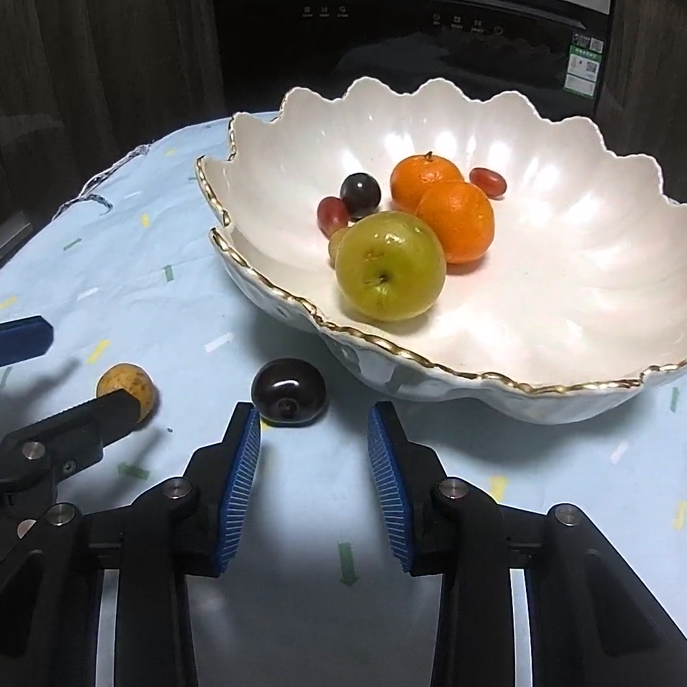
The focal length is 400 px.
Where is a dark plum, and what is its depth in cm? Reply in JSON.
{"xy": [288, 392], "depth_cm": 14.4}
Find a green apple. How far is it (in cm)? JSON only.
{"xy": [389, 264], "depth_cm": 15.4}
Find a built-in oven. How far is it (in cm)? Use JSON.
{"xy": [405, 33], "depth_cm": 43.4}
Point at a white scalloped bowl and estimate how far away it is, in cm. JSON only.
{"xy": [598, 261], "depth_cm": 20.0}
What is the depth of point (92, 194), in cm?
28.6
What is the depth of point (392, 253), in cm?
15.3
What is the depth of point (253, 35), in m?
0.519
